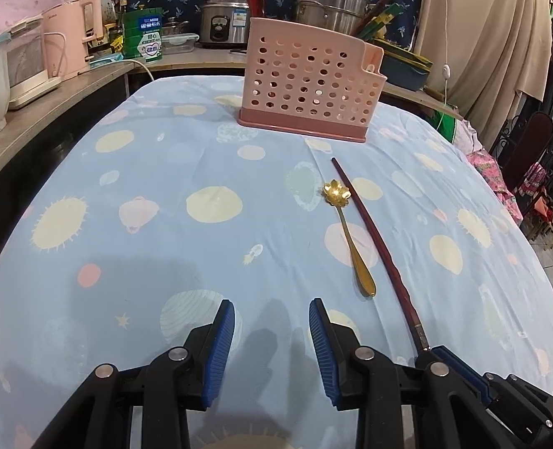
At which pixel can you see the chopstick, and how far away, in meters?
(374, 239), 0.204 meters

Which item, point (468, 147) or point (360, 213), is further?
point (468, 147)

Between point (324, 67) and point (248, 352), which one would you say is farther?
point (324, 67)

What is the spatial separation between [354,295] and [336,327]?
0.259 ft

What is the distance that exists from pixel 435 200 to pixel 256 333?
0.259 metres

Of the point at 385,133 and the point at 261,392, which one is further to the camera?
the point at 385,133

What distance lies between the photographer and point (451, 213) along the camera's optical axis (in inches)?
10.02

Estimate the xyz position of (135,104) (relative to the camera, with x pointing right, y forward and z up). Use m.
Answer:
(-0.228, 0.338, 0.200)

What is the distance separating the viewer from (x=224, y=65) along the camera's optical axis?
1.906 ft

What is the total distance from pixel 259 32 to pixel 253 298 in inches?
10.96

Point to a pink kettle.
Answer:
(70, 48)

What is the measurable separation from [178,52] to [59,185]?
750 mm

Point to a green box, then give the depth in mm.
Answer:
(141, 39), 517 mm

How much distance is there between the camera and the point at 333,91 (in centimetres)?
28.6

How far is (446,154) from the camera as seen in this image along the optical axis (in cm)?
39.7

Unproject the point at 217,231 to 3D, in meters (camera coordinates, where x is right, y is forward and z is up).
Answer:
(-0.044, 0.185, -0.005)

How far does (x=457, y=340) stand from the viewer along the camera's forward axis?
0.474 ft

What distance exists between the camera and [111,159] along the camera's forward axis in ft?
0.766

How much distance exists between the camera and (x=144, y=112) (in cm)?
31.4

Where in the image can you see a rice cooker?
(224, 17)

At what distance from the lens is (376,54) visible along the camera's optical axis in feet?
0.958
